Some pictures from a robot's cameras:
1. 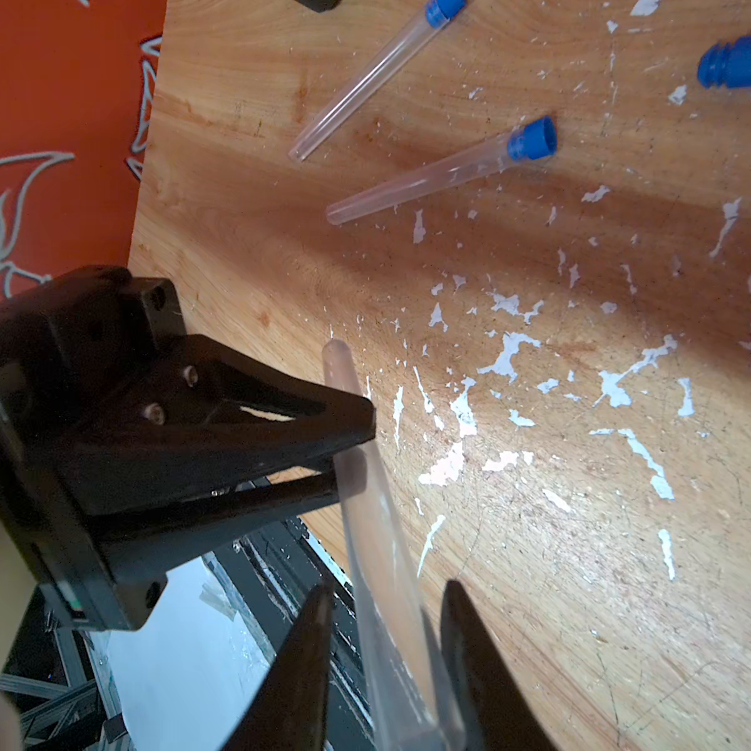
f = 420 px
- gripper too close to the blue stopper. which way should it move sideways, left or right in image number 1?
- Left.
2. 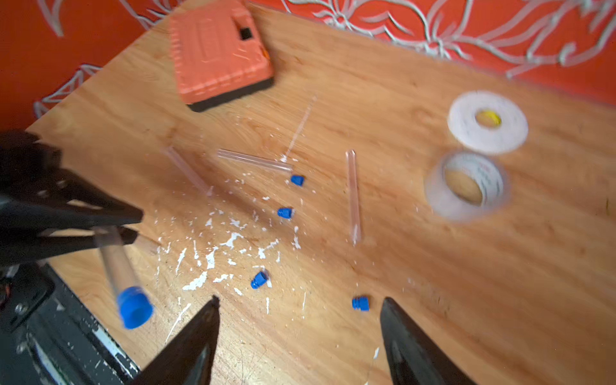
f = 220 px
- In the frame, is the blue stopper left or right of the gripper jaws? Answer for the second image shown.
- Left.
